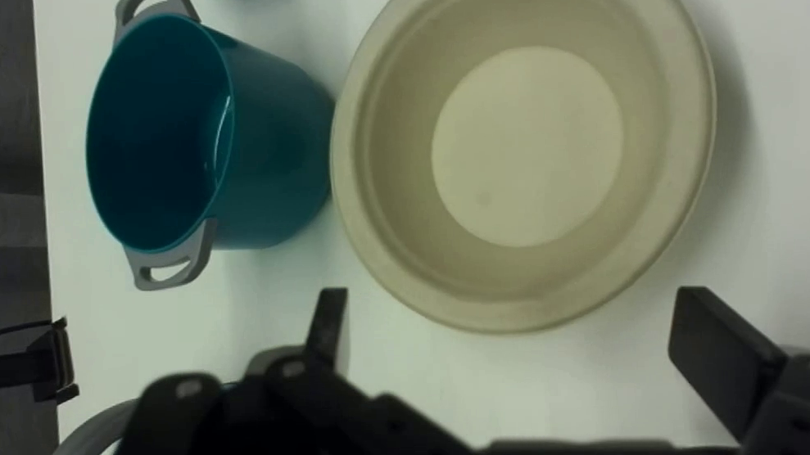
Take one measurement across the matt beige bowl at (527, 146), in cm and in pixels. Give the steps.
Real size ~ 15.6 cm
Opposite edges: (332, 135), (712, 135)
Apparent size = 712 - 332 = 380 px
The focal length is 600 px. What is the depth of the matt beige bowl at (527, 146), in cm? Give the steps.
Depth = focal length * real size / apparent size = 600 * 15.6 / 380 = 24.6 cm
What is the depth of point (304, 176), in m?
0.30
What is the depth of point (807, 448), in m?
0.09
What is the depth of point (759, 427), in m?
0.09
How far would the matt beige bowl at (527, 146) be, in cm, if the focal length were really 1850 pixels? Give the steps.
Depth = focal length * real size / apparent size = 1850 * 15.6 / 380 = 75.9 cm
